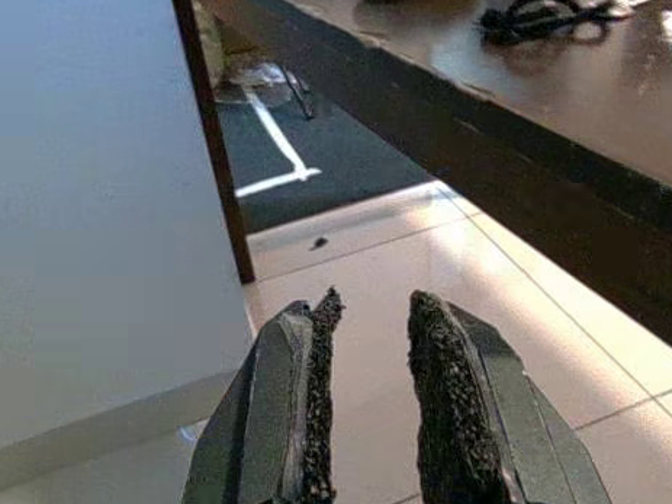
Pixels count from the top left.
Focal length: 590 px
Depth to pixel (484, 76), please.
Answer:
29.9 centimetres.
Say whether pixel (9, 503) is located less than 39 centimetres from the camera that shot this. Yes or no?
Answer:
No.
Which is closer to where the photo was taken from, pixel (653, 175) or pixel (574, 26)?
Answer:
Pixel (653, 175).
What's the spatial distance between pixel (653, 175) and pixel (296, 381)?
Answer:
18.8 centimetres.
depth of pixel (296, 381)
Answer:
8.2 centimetres.
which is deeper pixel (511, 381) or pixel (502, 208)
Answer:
Pixel (502, 208).
